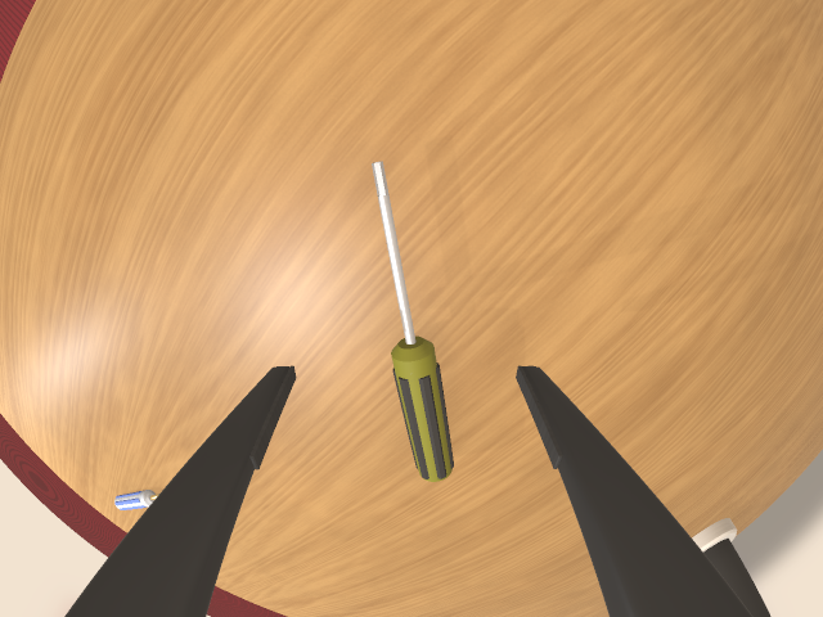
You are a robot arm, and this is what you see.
Counting only the direction the gripper points, pixel (655, 37) is ahead of the jaw tips by 0.9 in.
Distance from the claw tips to the screwdriver at pixel (416, 366) is estimated at 0.2 in.
The hand-frame displacement from the fingertips to the screwdriver at pixel (135, 500) is 7.5 in left, 5.0 in down and 0.3 in forward.
With respect to the gripper tips, the lateral displacement of pixel (75, 120) is 5.7 in left.
In this image, pixel (655, 37) sits on the gripper's right.
